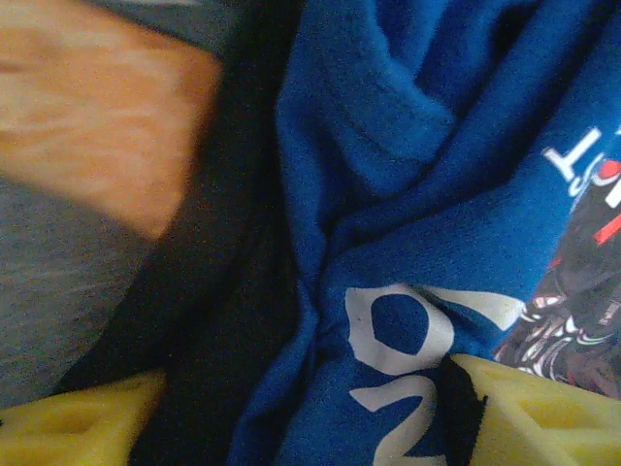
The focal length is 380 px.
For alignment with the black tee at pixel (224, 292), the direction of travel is left.
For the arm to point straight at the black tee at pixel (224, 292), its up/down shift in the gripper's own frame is 0.021 m up.
